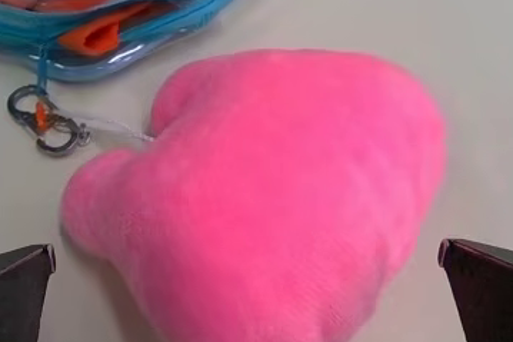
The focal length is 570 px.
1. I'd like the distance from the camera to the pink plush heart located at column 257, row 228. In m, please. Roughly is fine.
0.11 m
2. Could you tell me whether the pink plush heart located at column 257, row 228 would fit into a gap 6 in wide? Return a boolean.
True
